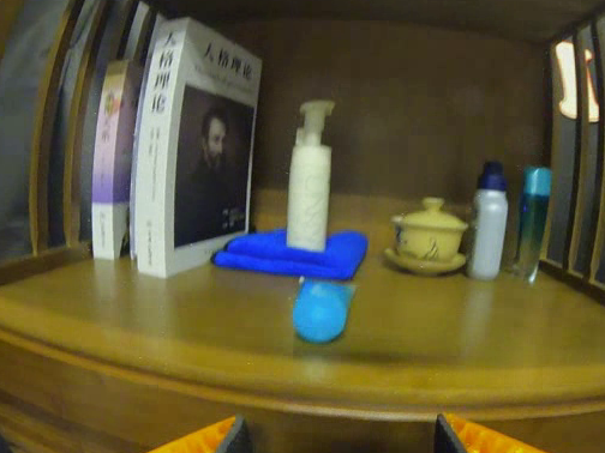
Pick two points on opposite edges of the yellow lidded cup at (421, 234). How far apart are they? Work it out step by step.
Actual span ~ 7.1 cm
Opposite edges: (393, 232), (463, 239)
Span in pixels = sqrt((463 - 393)**2 + (239 - 232)**2) = 70 px
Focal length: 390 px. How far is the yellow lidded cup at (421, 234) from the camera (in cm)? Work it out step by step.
Distance = focal length * actual span / span in pixels = 390 * 7.1 / 70 = 39.6 cm
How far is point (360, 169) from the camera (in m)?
0.491
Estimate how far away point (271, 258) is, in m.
0.363
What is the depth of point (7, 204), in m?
0.625
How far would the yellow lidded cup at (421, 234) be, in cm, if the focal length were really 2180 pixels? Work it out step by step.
Distance = focal length * actual span / span in pixels = 2180 * 7.1 / 70 = 221.1 cm
